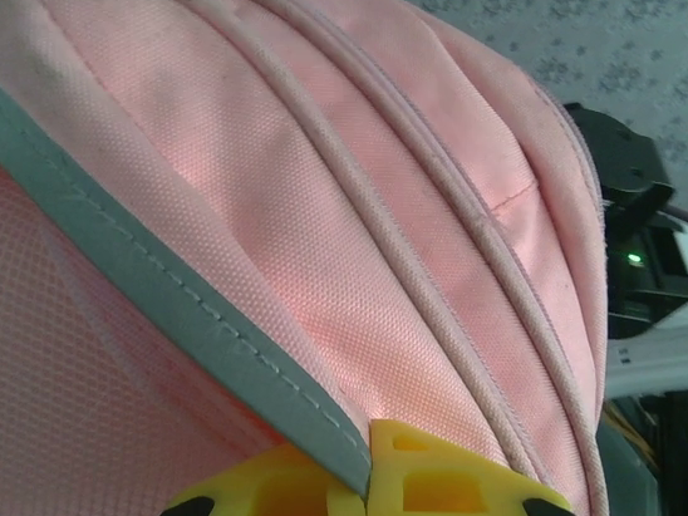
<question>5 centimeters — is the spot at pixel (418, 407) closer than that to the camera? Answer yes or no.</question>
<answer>No.</answer>
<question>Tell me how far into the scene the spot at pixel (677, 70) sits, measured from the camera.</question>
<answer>Roughly 57.5 centimeters.</answer>
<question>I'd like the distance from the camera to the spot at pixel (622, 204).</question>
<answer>Roughly 24.7 centimeters.</answer>
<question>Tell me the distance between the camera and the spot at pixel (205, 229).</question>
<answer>Roughly 8.0 centimeters.</answer>
